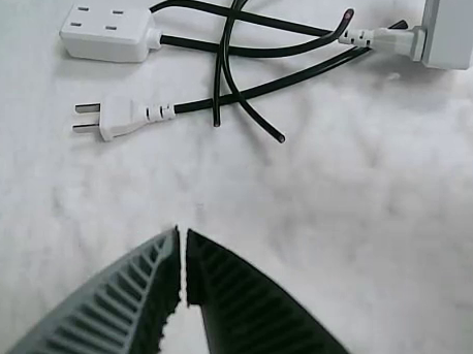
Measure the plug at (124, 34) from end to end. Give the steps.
True size: about 5.5 cm
Edge pixels: (61, 29), (160, 38)
Apparent size = sqrt((160 - 61)^2 + (38 - 29)^2) = 99 px
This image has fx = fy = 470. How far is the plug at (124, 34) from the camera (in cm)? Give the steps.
Distance from the camera = focal length * true size / apparent size = 470 * 5.5 / 99 = 26.1 cm
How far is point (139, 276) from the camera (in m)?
0.10
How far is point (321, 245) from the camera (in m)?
0.19
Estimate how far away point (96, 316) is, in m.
0.09
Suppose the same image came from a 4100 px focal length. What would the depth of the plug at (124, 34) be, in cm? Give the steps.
Distance from the camera = focal length * true size / apparent size = 4100 * 5.5 / 99 = 227.8 cm
